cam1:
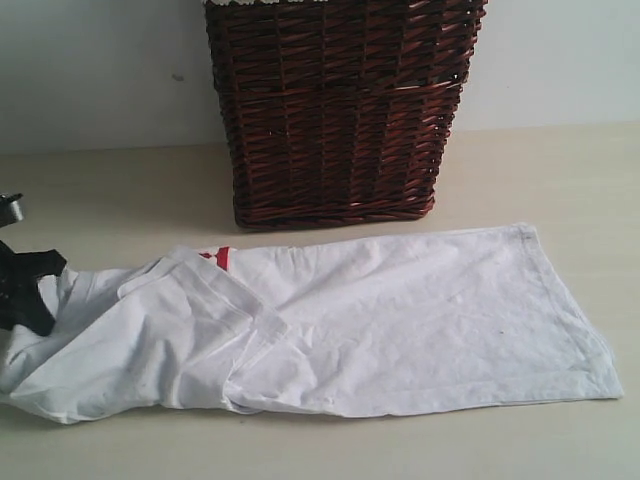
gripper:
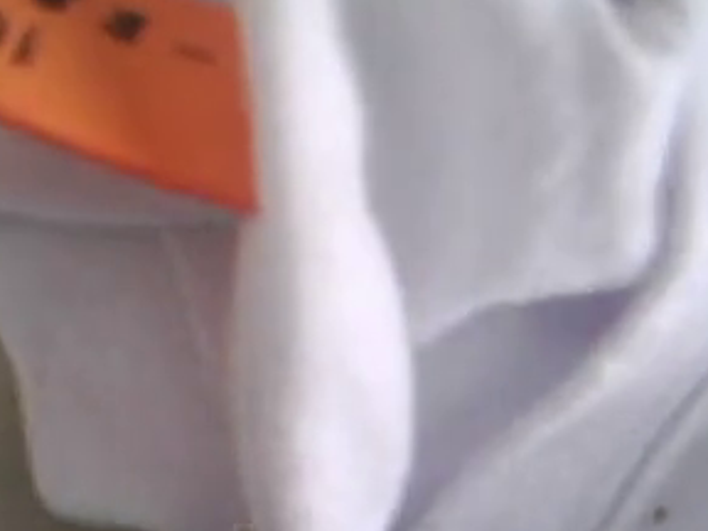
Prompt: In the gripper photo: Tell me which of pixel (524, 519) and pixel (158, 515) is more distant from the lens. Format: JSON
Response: {"result": "pixel (524, 519)"}

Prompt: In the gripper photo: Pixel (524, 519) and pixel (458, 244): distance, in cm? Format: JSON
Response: {"result_cm": 3.4}

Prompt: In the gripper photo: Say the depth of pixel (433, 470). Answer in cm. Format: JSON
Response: {"result_cm": 12.8}

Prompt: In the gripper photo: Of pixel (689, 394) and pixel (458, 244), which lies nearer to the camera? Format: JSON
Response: {"result": "pixel (458, 244)"}

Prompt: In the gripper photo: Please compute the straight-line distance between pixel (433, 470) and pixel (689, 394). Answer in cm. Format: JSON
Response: {"result_cm": 3.4}

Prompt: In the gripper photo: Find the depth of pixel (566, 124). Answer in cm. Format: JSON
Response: {"result_cm": 12.2}

